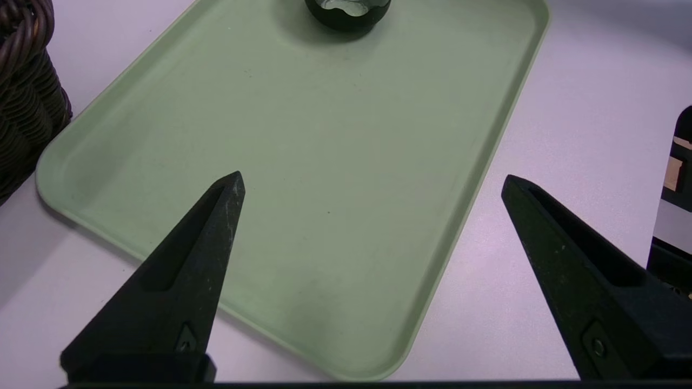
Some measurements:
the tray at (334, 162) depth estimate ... 25.8 cm
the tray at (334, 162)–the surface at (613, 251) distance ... 19.3 cm
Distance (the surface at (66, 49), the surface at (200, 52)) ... 10.2 cm
